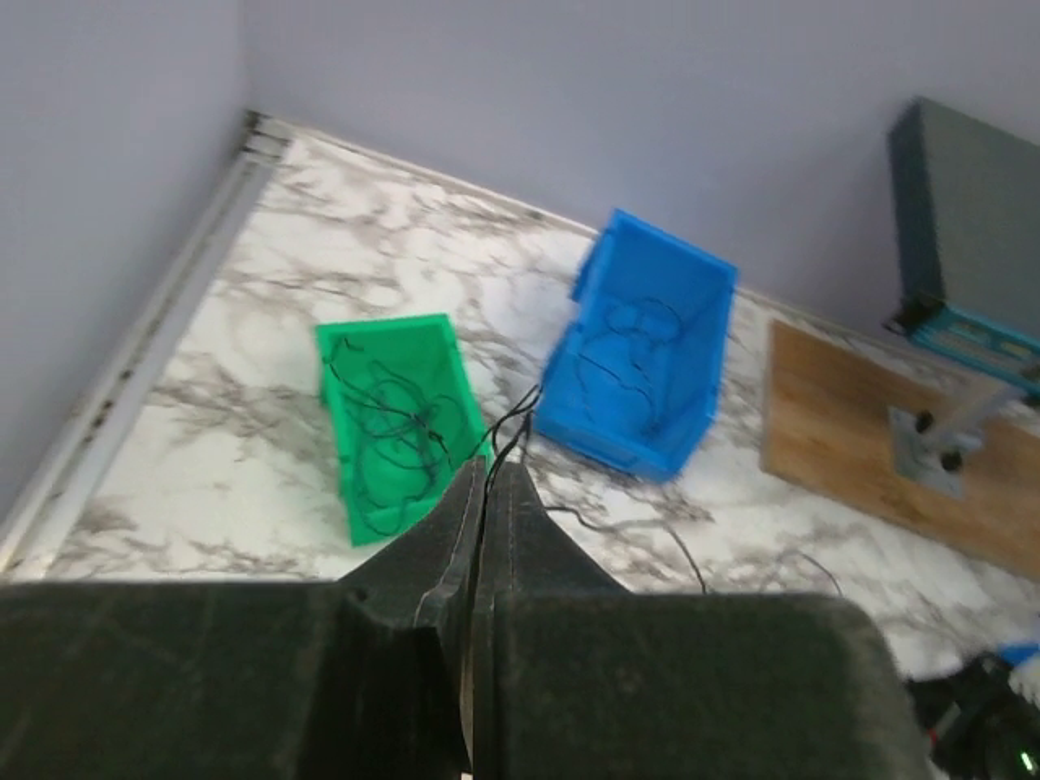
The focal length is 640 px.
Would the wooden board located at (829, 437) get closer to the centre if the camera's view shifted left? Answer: no
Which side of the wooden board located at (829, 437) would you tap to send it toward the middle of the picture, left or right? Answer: right
